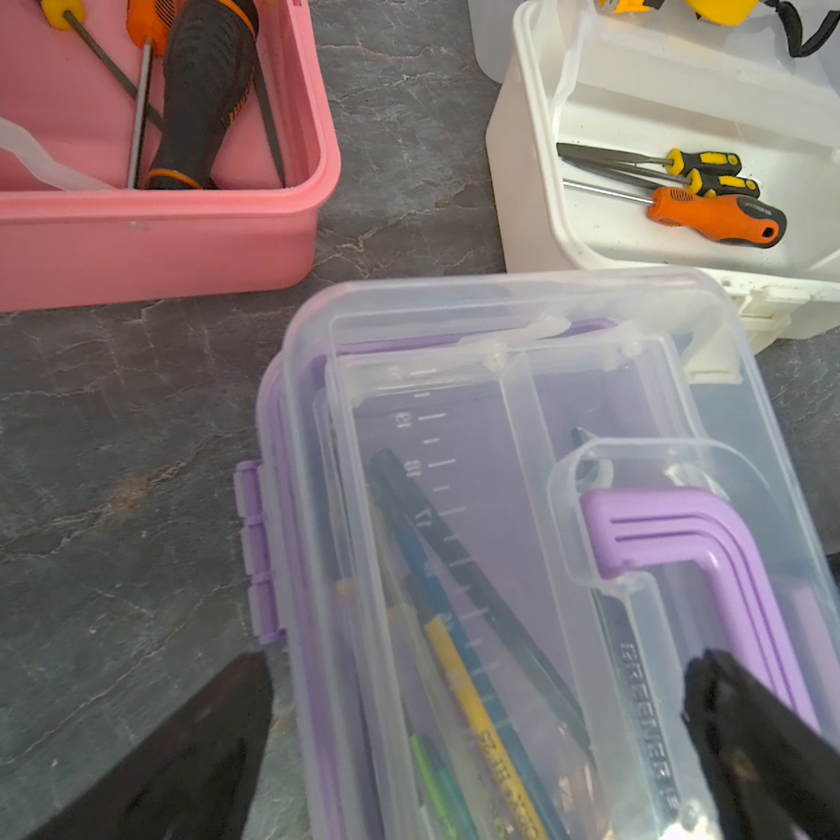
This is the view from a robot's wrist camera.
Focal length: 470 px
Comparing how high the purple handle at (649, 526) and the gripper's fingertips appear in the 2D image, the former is higher.
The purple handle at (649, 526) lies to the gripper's right.
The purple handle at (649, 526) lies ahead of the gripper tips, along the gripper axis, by 3.5cm.
